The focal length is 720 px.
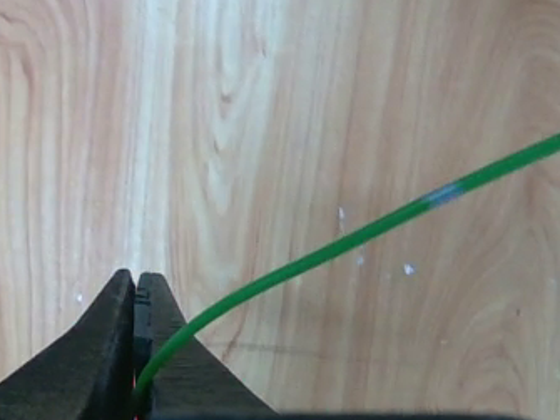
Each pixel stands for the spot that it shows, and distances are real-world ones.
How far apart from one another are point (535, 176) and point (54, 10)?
152mm

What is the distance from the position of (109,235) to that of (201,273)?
3.2 cm

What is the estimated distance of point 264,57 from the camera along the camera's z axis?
21.6cm

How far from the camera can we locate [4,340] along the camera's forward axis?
22.9cm

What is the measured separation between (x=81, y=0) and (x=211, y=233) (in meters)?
0.082

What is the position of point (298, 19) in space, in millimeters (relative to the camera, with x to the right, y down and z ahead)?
(5, -56, 215)

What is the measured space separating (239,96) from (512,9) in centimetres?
8.1

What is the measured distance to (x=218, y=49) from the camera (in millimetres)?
216

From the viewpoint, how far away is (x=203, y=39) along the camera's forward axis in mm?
215

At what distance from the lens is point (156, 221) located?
22.4 centimetres

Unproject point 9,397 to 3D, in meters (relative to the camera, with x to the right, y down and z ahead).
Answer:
(-0.032, 0.022, 0.080)

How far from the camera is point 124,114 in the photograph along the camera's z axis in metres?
0.219

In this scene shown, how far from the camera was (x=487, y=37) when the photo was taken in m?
0.216

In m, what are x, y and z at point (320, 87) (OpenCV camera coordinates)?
(0.011, -0.036, 0.218)

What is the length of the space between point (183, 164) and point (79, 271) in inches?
1.92

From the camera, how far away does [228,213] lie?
8.79 inches

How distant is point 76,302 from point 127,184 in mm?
42

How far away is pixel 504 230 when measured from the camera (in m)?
0.224
